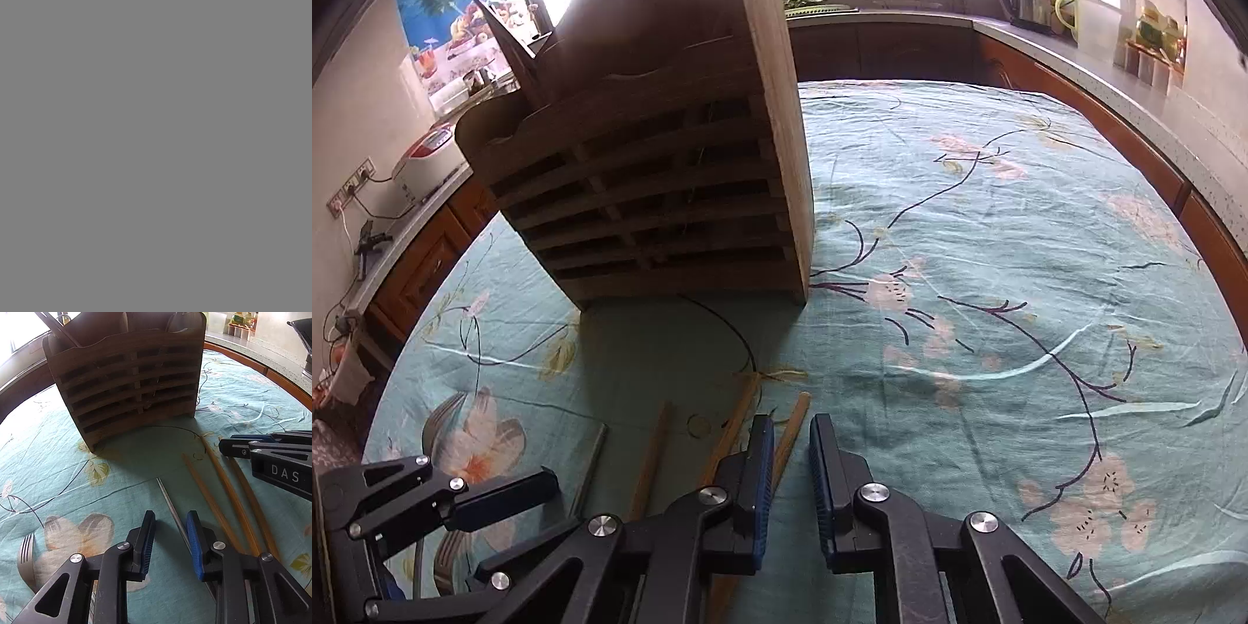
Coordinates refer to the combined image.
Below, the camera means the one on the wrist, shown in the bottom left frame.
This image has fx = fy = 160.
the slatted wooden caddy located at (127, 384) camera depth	0.145m.
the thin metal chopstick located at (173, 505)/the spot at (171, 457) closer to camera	The thin metal chopstick located at (173, 505).
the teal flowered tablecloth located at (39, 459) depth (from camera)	0.190m.
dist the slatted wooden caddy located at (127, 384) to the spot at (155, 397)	0.035m.
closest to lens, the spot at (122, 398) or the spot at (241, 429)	The spot at (122, 398).
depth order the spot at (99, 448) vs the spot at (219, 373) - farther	The spot at (219, 373).
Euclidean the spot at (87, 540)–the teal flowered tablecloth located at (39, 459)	0.144m.
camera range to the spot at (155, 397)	0.167m.
